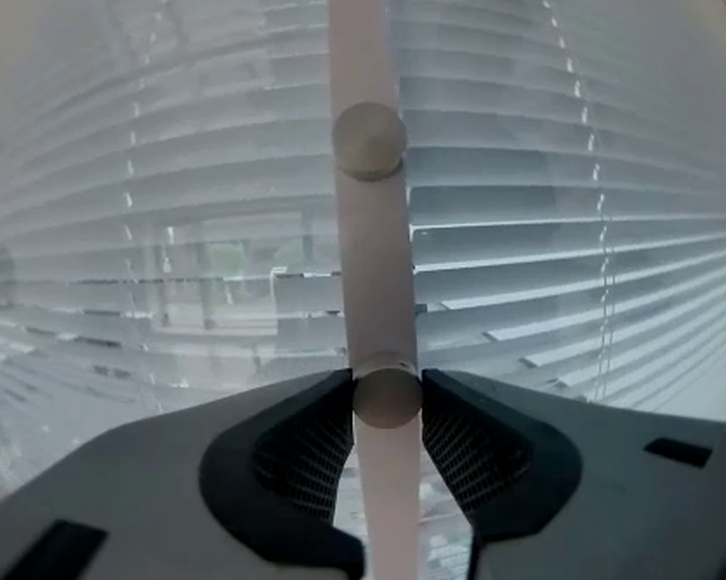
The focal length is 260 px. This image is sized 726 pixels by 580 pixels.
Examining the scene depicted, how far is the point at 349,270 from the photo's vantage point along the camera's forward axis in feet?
0.352

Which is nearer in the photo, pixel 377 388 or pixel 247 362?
pixel 377 388

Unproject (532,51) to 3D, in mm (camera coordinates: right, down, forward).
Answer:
(115, -161, 112)

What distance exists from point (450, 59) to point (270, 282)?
6.61 inches

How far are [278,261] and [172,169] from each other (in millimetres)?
81

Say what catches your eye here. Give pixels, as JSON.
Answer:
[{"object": "tilt wand", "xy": [360, 14]}]

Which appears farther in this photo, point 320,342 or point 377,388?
point 320,342

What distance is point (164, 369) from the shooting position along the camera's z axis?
0.478 ft

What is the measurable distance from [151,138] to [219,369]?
0.460 feet

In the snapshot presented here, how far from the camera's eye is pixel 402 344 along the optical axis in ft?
0.366

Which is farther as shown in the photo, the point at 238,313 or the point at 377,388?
the point at 238,313

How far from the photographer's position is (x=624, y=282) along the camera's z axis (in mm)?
149

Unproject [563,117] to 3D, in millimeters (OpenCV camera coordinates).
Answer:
(135, -113, 123)

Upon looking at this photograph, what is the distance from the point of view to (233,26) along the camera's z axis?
103mm

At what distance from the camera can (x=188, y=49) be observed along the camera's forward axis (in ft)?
0.345

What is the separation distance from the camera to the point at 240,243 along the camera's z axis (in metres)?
0.130

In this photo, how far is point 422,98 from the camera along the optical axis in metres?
0.121

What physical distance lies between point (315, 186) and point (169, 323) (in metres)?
0.117
